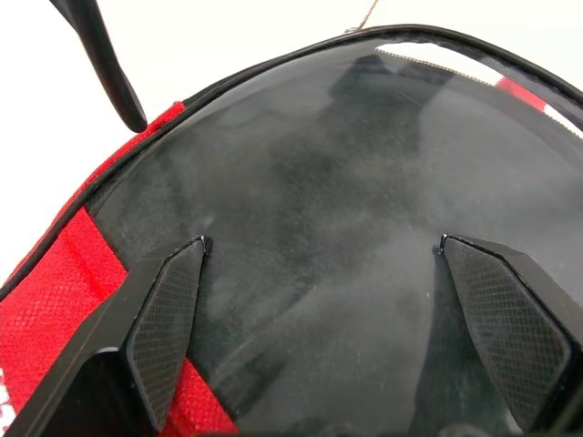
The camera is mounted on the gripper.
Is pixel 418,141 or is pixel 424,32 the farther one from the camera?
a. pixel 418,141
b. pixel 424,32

b. pixel 424,32

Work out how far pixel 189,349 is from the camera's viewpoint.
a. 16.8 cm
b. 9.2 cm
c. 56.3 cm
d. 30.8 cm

b. 9.2 cm

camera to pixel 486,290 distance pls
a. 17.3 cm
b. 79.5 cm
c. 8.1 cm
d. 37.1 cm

c. 8.1 cm

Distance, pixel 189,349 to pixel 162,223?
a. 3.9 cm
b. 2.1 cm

a. 3.9 cm

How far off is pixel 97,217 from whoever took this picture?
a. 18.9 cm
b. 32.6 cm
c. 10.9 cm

c. 10.9 cm

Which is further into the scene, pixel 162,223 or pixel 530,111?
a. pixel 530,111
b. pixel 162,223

a. pixel 530,111

